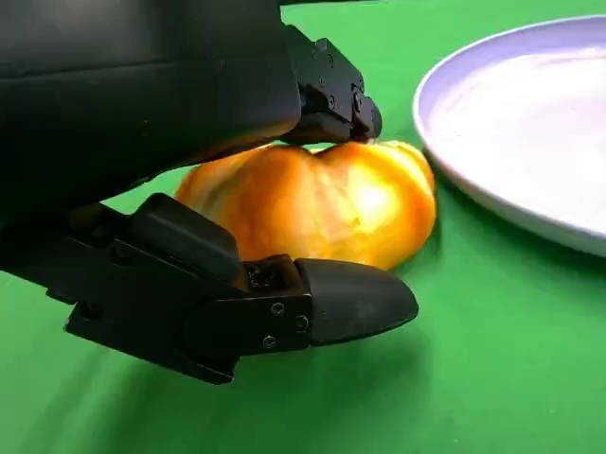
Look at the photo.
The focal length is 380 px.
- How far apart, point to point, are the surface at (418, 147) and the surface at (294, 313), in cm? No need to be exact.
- roughly 15 cm
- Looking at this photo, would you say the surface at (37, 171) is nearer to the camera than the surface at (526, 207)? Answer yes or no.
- yes
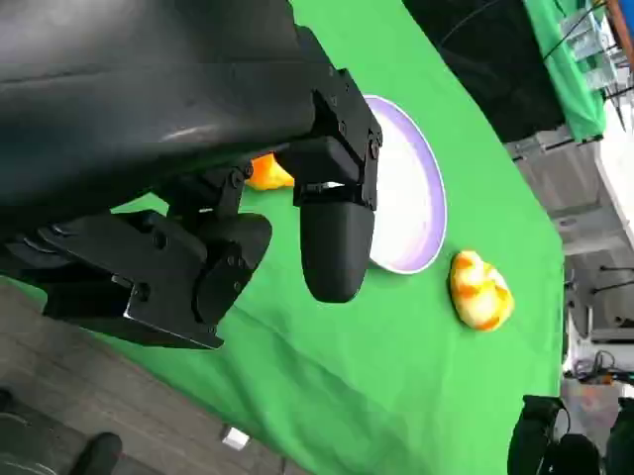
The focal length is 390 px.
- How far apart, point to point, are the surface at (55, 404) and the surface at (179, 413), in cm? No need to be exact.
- roughly 26 cm
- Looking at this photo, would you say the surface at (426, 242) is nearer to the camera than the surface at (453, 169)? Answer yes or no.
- yes
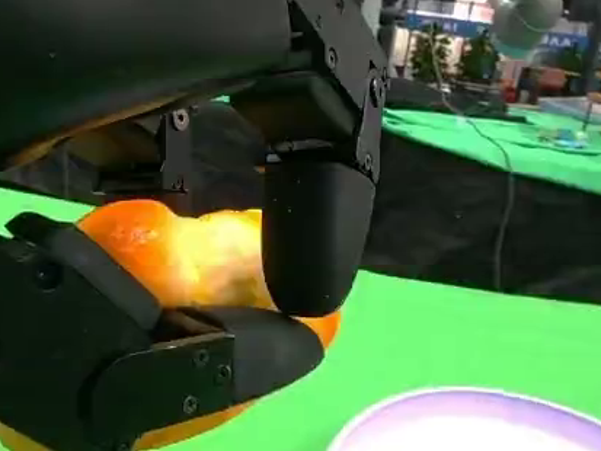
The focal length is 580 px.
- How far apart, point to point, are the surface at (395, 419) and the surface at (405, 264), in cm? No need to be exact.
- roughly 64 cm
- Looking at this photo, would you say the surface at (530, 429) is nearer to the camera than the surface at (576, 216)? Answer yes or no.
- yes
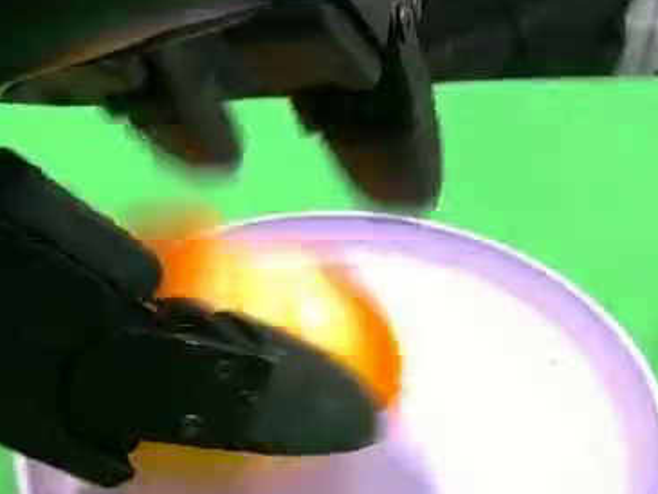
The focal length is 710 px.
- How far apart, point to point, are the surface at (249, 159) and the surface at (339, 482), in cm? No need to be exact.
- roughly 24 cm
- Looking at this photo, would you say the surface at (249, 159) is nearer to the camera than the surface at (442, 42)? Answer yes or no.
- yes
